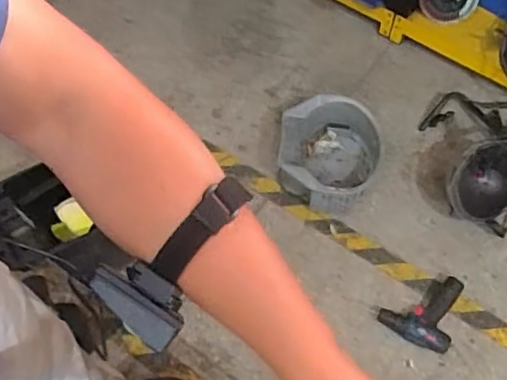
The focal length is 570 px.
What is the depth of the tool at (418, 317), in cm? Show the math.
Opposite edges: (376, 315), (451, 343)
Real size parallel to the image plane: about 20.5 cm
Size in pixels = sqrt((451 - 376)^2 + (343 - 315)^2) = 80 px
Depth = focal length * real size / size in pixels = 570 * 20.5 / 80 = 146.1 cm
